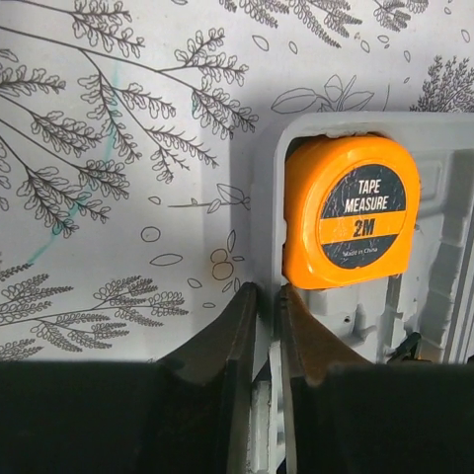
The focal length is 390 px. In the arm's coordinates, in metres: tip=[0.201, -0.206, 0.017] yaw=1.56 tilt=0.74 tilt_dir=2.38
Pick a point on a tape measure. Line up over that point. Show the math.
Tape measure: pixel (351, 187)
Going straight down, the gripper lands at: (253, 281)
Offset right in the image ≈ 0.022 m
Offset up in the image ≈ 0.042 m
Image right, in the arm's axes = (cos(yaw), sin(yaw)) = (cos(1.56), sin(1.56)) = (0.011, 1.000)
Image up, in the arm's axes = (-sin(yaw), cos(yaw)) = (-1.000, 0.011)
Move = offset right * image right + offset up * image up = 0.022 * (0.011, 1.000) + 0.042 * (-1.000, 0.011) = (-0.042, 0.022) m
New position = tip + move = (0.201, -0.206) + (-0.042, 0.022) = (0.159, -0.184) m
Length of the move = sqrt((-0.042)^2 + 0.022^2) = 0.047 m
Lined up already (within 0.02 m)? 0.047 >= 0.02, so no
